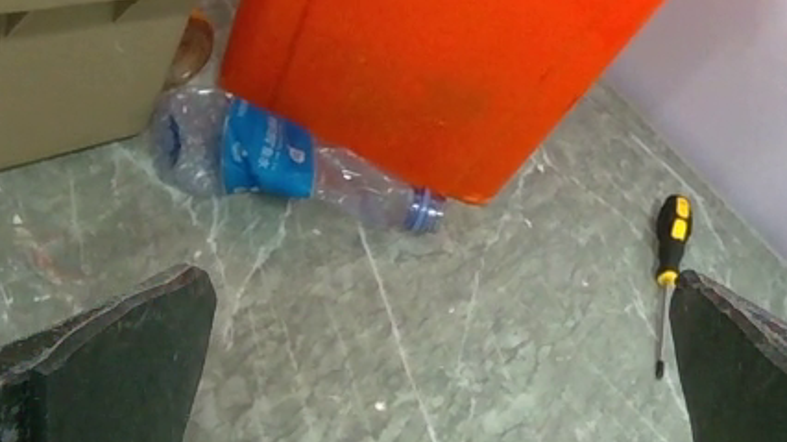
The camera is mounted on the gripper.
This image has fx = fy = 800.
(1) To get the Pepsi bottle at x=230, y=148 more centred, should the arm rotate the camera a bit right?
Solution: no
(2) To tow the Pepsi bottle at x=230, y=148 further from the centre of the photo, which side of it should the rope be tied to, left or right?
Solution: left
